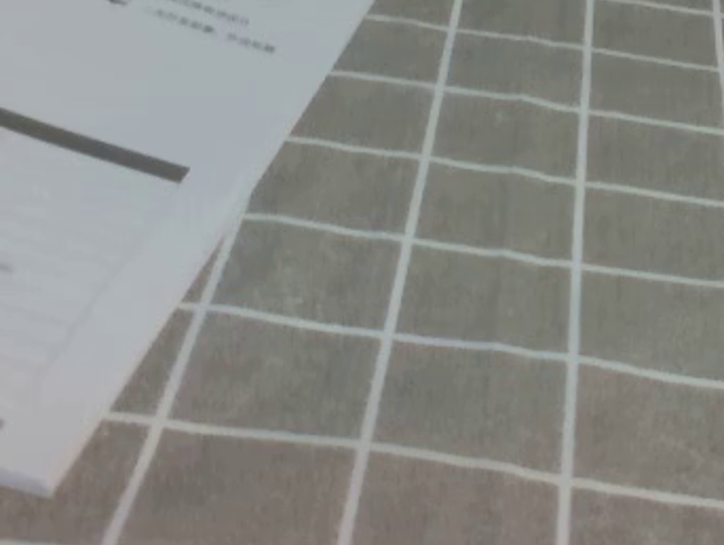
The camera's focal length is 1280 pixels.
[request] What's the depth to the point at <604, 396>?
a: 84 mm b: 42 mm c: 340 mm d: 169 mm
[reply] c
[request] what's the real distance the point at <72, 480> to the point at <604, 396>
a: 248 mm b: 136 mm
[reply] b
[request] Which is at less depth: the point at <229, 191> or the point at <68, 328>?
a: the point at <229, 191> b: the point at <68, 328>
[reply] b
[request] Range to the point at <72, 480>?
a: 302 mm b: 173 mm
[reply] a
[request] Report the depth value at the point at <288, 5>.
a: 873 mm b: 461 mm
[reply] b
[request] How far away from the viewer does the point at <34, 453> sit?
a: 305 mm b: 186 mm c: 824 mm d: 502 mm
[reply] a
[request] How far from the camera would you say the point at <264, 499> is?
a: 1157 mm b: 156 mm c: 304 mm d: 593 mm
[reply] c
